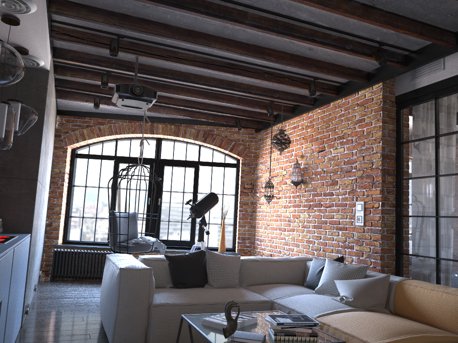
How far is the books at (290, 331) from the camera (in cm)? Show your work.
Edges: (269, 329), (317, 333)
Actual span ≈ 28.6 cm
Span in pixels = √((317 - 269)² + (333 - 329)²) = 48 px
Focal length ≈ 400 px
Depth = focal length · actual span / span in pixels = 400 · 28.6 / 48 = 238.3 cm
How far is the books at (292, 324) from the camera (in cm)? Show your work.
Edges: (267, 322), (320, 325)
Actual span ≈ 31.0 cm
Span in pixels = √((320 - 267)² + (325 - 322)²) = 53 px
Depth = focal length · actual span / span in pixels = 400 · 31.0 / 53 = 234.0 cm
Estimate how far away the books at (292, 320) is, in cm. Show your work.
Edges: (266, 319), (315, 320)
Actual span ≈ 29.0 cm
Span in pixels = √((315 - 266)² + (320 - 319)²) = 49 px
Depth = focal length · actual span / span in pixels = 400 · 29.0 / 49 = 236.7 cm
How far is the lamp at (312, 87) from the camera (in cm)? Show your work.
Edges: (311, 80), (313, 96)
Actual span ≈ 18.1 cm
Span in pixels = √((313 - 311)² + (96 - 80)²) = 16 px
Depth = focal length · actual span / span in pixels = 400 · 18.1 / 16 = 452.5 cm
